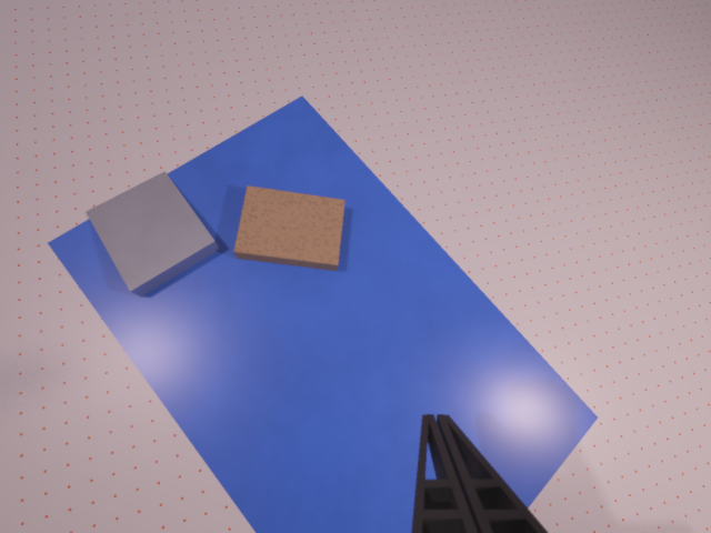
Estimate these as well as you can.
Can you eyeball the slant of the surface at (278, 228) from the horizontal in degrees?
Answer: 0
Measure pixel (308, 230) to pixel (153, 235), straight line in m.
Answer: 0.108
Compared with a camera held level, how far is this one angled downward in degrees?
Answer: 71
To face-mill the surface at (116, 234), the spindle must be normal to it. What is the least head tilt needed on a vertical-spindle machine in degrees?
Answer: 12
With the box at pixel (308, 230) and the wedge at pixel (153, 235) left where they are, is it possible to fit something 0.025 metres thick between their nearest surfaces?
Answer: No.
